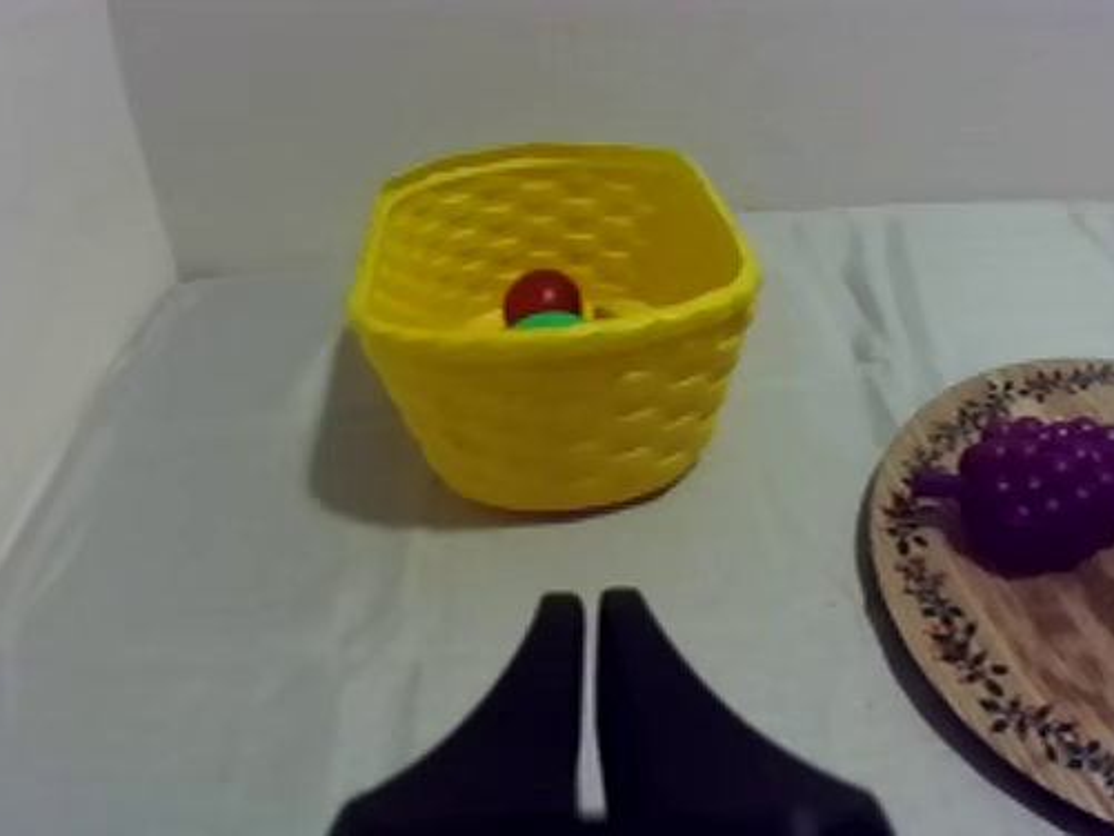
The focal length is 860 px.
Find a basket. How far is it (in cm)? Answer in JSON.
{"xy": [557, 412], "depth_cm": 37.9}
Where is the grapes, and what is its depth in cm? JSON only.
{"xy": [1050, 490], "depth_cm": 34.1}
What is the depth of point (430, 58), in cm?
64.3
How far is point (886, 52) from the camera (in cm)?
62.9
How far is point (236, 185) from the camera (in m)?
0.699
